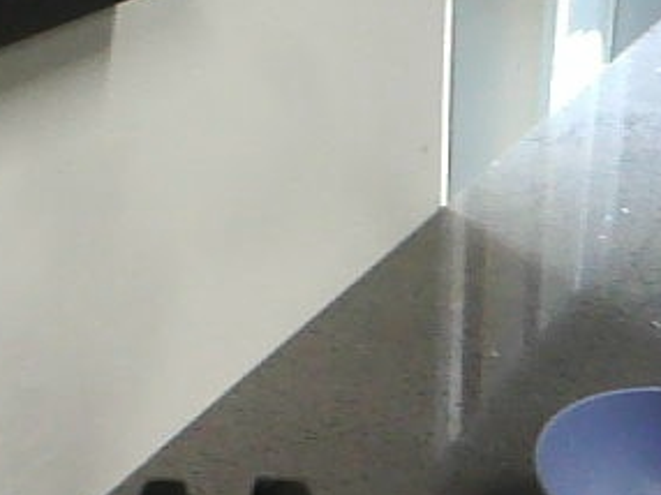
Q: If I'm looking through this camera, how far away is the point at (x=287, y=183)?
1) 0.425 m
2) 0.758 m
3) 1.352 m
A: 2
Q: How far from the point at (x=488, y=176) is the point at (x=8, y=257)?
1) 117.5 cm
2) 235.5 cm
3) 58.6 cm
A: 3
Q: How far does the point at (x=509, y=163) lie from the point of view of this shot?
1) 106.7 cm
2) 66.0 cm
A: 1
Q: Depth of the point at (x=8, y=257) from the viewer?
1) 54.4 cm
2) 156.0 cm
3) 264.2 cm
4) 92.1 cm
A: 1
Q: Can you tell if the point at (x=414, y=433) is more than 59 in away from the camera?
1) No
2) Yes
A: 1
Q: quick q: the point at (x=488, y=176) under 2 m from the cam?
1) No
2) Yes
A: 2
